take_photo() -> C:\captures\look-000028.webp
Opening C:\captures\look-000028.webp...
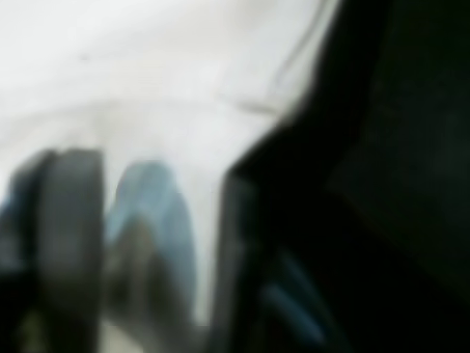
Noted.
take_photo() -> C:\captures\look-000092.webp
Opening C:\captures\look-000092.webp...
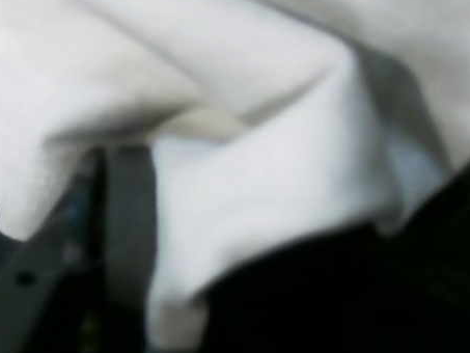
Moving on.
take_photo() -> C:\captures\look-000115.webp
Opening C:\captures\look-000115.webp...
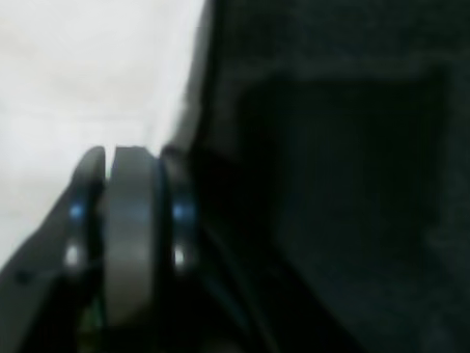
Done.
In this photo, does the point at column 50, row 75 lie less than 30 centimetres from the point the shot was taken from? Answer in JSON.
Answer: {"value": true}
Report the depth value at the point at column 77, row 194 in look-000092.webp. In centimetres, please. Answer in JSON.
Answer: {"value_cm": 9.6}
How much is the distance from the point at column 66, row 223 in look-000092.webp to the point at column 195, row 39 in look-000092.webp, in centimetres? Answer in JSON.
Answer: {"value_cm": 3.8}
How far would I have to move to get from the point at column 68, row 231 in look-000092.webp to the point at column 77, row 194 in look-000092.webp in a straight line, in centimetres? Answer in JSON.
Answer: {"value_cm": 0.9}
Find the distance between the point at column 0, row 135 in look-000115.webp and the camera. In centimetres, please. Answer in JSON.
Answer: {"value_cm": 13.2}
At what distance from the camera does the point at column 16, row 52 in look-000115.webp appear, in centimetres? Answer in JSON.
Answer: {"value_cm": 12.8}
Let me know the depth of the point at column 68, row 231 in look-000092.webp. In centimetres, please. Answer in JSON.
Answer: {"value_cm": 9.0}
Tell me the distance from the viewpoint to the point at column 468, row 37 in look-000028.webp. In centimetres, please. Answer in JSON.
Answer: {"value_cm": 8.5}
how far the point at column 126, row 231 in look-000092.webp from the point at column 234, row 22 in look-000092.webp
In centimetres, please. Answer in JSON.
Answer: {"value_cm": 3.8}
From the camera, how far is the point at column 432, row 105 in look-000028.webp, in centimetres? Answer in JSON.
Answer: {"value_cm": 8.8}
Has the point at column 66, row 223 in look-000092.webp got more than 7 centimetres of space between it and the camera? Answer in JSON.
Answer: {"value": true}
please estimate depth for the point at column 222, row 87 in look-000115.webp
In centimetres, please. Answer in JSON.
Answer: {"value_cm": 12.6}
